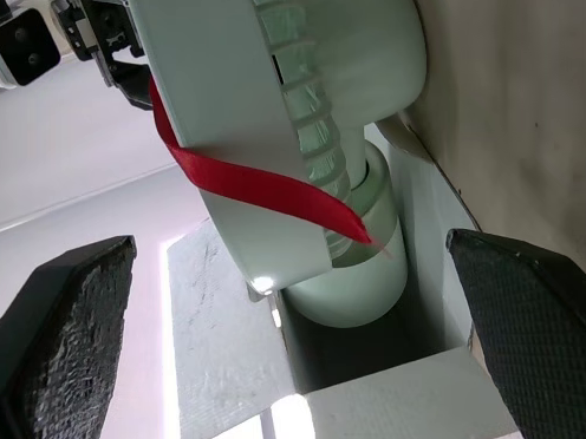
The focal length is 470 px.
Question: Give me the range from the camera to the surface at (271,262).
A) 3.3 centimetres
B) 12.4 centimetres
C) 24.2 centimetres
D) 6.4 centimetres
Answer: B

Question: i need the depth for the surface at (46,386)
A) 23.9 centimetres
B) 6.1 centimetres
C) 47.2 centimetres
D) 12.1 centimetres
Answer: B

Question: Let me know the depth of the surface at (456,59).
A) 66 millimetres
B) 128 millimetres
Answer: B

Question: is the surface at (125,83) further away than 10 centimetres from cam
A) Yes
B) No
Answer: A

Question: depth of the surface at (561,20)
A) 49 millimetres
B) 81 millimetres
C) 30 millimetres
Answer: B

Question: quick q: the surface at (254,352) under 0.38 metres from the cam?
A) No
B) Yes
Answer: B

